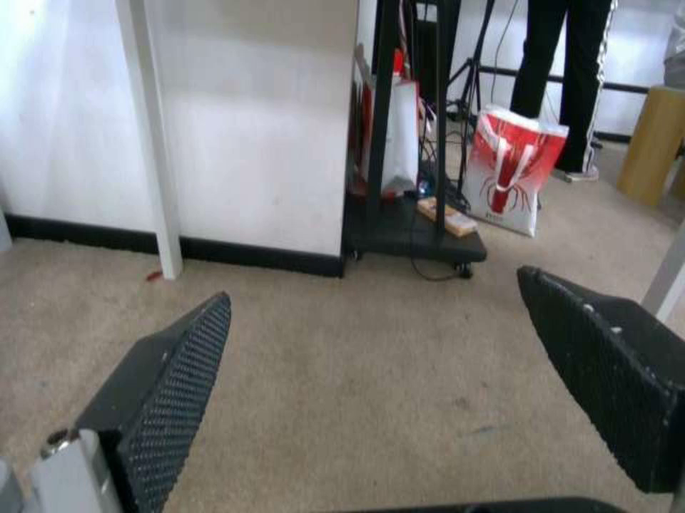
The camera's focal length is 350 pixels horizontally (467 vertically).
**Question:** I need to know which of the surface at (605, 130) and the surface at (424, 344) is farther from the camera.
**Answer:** the surface at (605, 130)

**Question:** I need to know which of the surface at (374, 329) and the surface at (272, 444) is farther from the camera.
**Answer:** the surface at (374, 329)

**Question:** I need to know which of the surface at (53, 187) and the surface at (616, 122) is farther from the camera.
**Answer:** the surface at (616, 122)

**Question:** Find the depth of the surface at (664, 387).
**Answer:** 6.6 centimeters

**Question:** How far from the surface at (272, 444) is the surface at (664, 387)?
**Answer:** 56.6 centimeters

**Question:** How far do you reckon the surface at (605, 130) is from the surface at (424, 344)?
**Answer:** 281.2 centimeters

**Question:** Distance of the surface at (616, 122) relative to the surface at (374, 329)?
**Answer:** 289.3 centimeters

